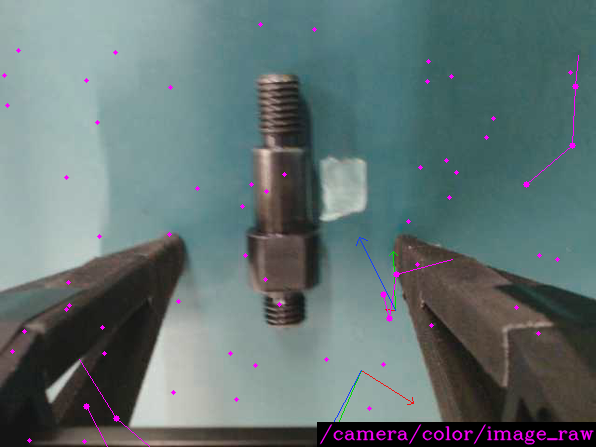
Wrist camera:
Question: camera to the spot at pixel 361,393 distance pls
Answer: 0.178 meters

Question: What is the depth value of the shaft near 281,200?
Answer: 0.148 meters

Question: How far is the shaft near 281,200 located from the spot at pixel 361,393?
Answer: 0.067 meters

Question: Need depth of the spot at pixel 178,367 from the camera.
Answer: 0.174 meters

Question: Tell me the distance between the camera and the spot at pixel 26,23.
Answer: 0.147 meters

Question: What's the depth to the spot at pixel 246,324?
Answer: 0.171 meters

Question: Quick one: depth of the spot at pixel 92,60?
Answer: 0.150 meters

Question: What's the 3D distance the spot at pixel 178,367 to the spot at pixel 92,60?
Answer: 0.087 meters

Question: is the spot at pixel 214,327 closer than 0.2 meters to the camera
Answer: yes

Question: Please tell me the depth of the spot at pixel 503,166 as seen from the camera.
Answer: 0.161 meters

